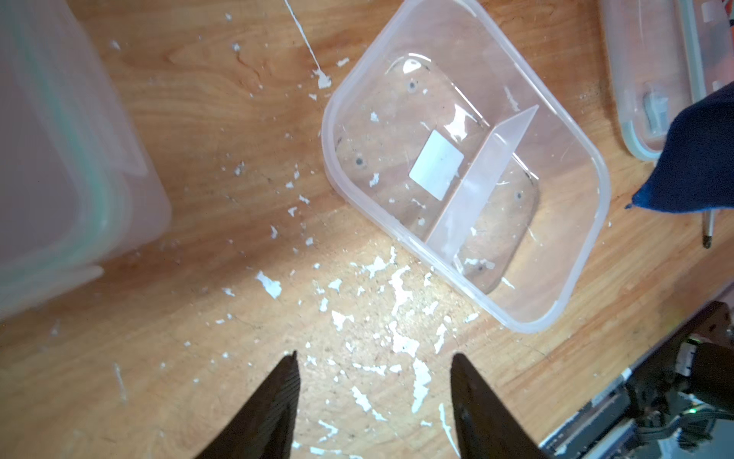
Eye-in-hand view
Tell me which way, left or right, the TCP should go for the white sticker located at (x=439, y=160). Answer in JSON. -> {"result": "right"}
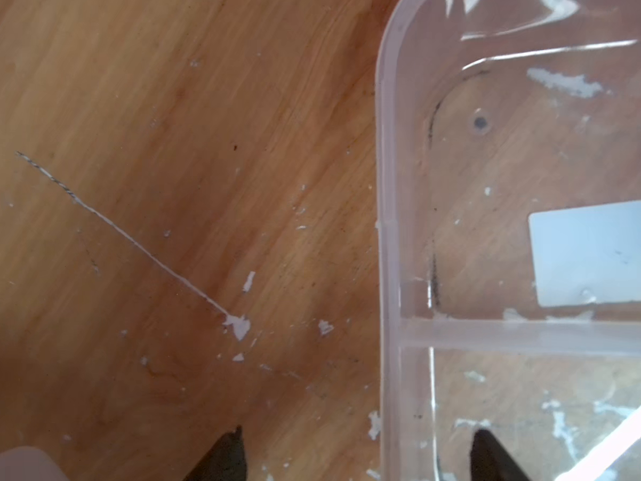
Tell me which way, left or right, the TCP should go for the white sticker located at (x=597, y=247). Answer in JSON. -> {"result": "right"}
